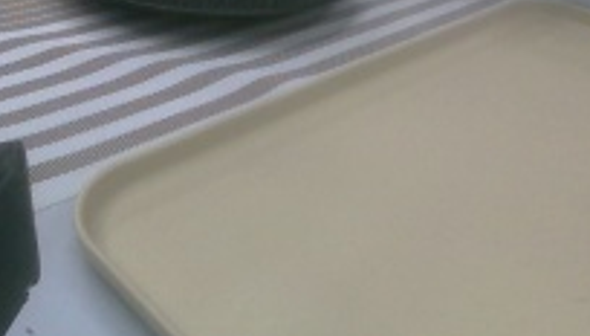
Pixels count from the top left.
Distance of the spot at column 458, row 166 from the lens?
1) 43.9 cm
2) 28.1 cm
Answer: 2) 28.1 cm
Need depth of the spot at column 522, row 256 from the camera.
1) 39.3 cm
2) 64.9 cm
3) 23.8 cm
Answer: 3) 23.8 cm
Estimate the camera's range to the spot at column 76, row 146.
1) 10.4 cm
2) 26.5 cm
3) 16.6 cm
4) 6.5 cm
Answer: 2) 26.5 cm
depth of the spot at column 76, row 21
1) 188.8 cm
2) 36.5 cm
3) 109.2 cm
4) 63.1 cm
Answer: 2) 36.5 cm
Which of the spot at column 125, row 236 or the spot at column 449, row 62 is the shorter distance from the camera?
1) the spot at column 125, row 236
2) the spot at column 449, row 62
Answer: 1) the spot at column 125, row 236
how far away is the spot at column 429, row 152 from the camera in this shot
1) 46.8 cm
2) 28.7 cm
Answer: 2) 28.7 cm
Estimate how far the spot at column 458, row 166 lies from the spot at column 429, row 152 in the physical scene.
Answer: 1.4 cm.
